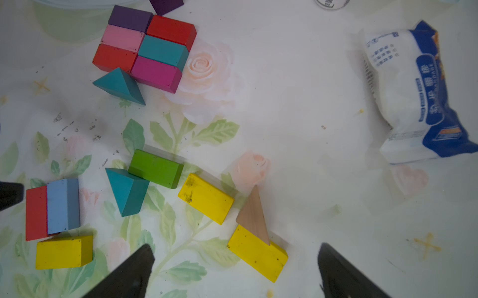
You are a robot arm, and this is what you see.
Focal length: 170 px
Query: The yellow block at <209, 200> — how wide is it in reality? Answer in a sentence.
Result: The width across the yellow block at <209, 200> works out to 3.1 cm.
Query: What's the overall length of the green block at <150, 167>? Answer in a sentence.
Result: End to end, the green block at <150, 167> spans about 6.3 cm.
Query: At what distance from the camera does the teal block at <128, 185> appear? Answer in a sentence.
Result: The image puts the teal block at <128, 185> at a depth of 18.8 cm.
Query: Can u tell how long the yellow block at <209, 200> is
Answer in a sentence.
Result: The longest side of the yellow block at <209, 200> is approximately 6.0 cm.
